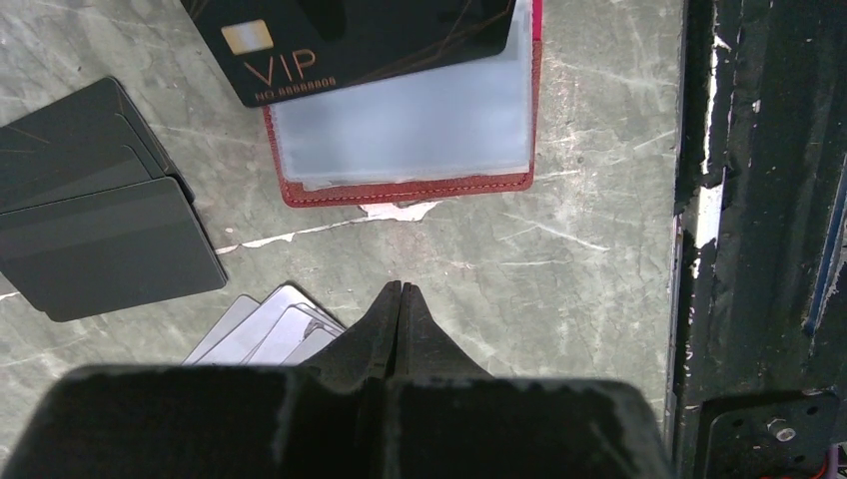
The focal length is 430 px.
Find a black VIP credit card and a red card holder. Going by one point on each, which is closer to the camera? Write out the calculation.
Black VIP credit card: at (295, 49), depth: about 11.9 cm
Red card holder: at (492, 184), depth: about 18.1 cm
Compare the depths: 11.9 < 18.1
Closer to the camera: black VIP credit card
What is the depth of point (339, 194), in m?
0.179
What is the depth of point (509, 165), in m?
0.176
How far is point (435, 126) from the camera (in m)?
0.164
